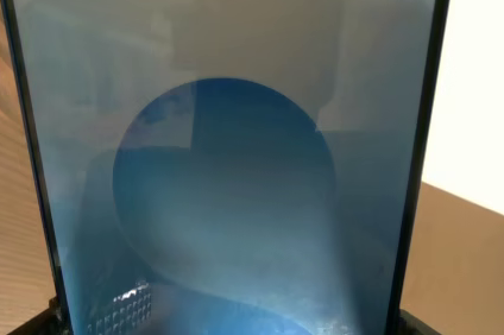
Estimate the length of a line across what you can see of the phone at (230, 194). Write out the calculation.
True size ≈ 7.4 cm
Edges: (38, 194), (416, 194)
Size in the image = 416 − 38 = 378 px
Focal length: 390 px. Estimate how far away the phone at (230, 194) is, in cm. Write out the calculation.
Distance = focal length × true size / size in the image = 390 × 7.4 / 378 = 7.6 cm
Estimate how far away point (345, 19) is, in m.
0.064
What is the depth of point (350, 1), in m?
0.063
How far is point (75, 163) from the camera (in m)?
0.074
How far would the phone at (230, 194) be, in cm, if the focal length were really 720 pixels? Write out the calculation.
Distance = focal length × true size / size in the image = 720 × 7.4 / 378 = 14.1 cm
